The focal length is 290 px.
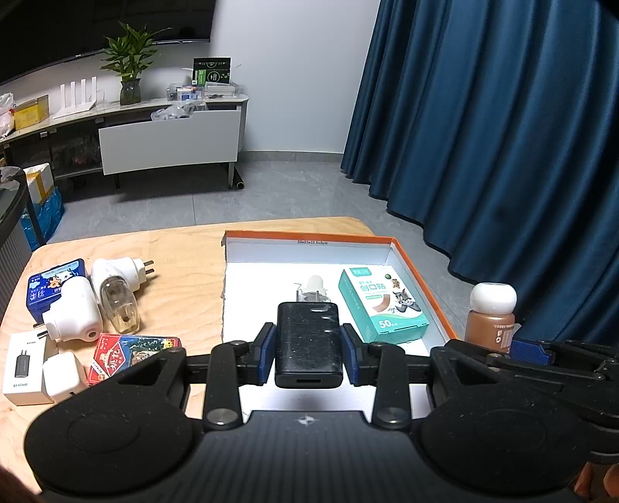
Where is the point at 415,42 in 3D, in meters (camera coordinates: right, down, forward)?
(0.520, -1.083, 1.025)

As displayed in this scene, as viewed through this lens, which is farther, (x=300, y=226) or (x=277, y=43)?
(x=277, y=43)

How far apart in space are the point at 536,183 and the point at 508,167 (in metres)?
0.121

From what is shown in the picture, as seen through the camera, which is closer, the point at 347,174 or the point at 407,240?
the point at 407,240

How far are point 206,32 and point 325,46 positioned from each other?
67.4 cm

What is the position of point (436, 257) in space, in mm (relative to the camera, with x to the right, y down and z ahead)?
(574, -32, 1214)

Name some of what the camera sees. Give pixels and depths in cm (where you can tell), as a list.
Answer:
- red card pack (132, 354): 22.1 cm
- white charger carton (23, 362)
- teal plaster box (381, 308): 30.2 cm
- blue tin (47, 286)
- wooden table (186, 251): 37.4 cm
- black charger (308, 343): 14.0 cm

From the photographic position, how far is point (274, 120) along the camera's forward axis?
1577 millimetres

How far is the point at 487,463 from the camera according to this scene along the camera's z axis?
0.038m

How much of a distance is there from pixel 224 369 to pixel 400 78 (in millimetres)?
1559

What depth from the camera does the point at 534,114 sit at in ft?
2.124

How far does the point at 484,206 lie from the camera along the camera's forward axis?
0.944 m

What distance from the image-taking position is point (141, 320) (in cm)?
27.4

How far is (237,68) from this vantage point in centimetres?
127.6

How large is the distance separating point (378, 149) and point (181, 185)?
110.8 cm

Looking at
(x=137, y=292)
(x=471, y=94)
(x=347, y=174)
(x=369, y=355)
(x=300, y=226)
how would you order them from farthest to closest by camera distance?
1. (x=347, y=174)
2. (x=471, y=94)
3. (x=300, y=226)
4. (x=137, y=292)
5. (x=369, y=355)

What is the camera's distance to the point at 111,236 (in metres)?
0.371

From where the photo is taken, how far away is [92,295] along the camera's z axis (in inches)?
9.21
